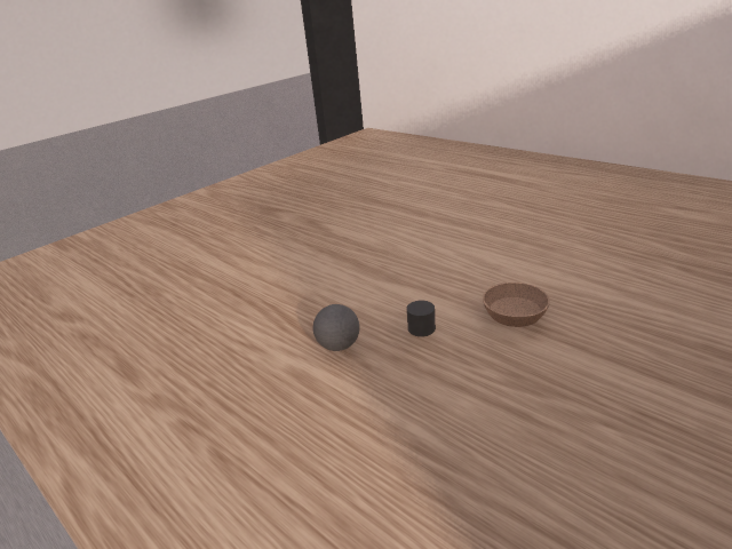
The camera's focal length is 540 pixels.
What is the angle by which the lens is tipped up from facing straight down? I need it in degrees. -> 61
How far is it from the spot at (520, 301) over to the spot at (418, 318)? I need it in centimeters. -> 10.1
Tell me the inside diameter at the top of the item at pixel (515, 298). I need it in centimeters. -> 5.1
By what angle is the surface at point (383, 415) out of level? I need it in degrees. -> 0
